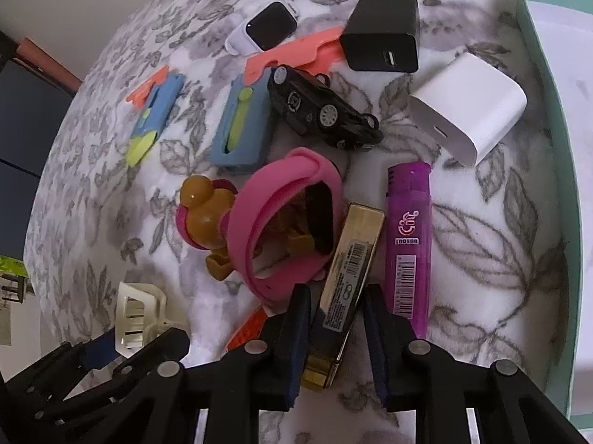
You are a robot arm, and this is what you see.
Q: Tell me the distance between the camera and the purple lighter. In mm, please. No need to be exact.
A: About 117 mm
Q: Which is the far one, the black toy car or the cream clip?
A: The cream clip
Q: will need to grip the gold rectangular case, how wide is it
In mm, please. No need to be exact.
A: About 14 mm
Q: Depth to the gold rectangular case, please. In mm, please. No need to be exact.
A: About 114 mm
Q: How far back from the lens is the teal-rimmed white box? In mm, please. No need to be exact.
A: About 96 mm
